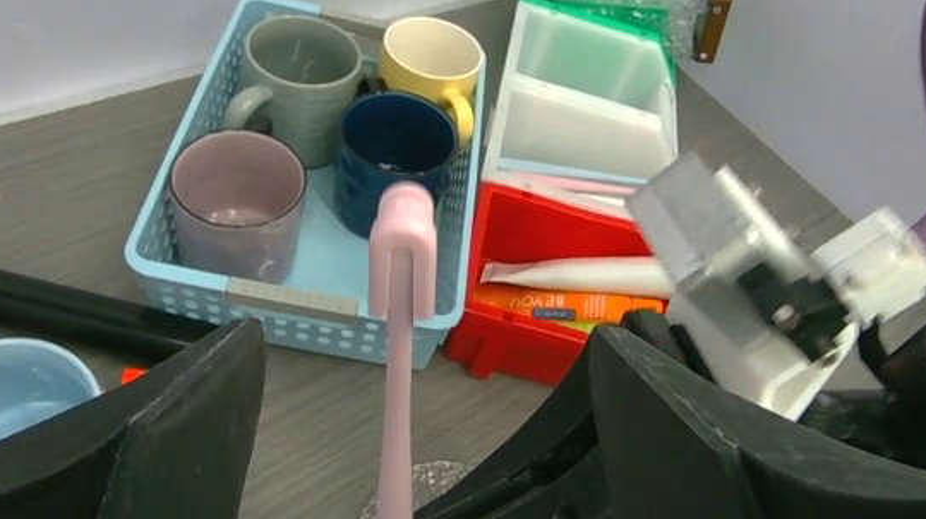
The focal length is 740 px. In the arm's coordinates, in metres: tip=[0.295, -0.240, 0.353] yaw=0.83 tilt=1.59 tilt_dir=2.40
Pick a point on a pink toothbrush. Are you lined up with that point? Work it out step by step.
Pink toothbrush: pixel (403, 235)
Going straight down, the gripper lands: below the picture
Offset right in the picture ≈ -0.004 m
Offset up in the picture ≈ 0.027 m
Picture right, in the arm's axes = (cos(yaw), sin(yaw)) = (cos(0.83), sin(0.83)) = (0.675, 0.738)
Picture up, in the arm's axes = (-sin(yaw), cos(yaw)) = (-0.738, 0.675)
Move = offset right × picture right + offset up × picture up = -0.004 × (0.675, 0.738) + 0.027 × (-0.738, 0.675) = (-0.023, 0.015) m
Goal = tip + move = (0.295, -0.240) + (-0.023, 0.015) = (0.272, -0.225) m
Distance to move = √((-0.023)² + 0.015²) = 0.027 m
Lined up (within 0.02 m)? 0.027 ≥ 0.02, so no
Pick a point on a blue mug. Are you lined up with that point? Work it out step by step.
Blue mug: pixel (398, 132)
Going straight down, the gripper lands: below the picture
Offset right in the picture ≈ 0.026 m
Offset up in the picture ≈ 0.367 m
Picture right, in the arm's axes = (cos(yaw), sin(yaw)) = (cos(0.83), sin(0.83)) = (0.675, 0.738)
Picture up, in the arm's axes = (-sin(yaw), cos(yaw)) = (-0.738, 0.675)
Move = offset right × picture right + offset up × picture up = 0.026 × (0.675, 0.738) + 0.367 × (-0.738, 0.675) = (-0.253, 0.267) m
Goal = tip + move = (0.295, -0.240) + (-0.253, 0.267) = (0.042, 0.027) m
Distance to move = √((-0.253)² + 0.267²) = 0.368 m
Lined up (within 0.02 m)? 0.368 ≥ 0.02, so no
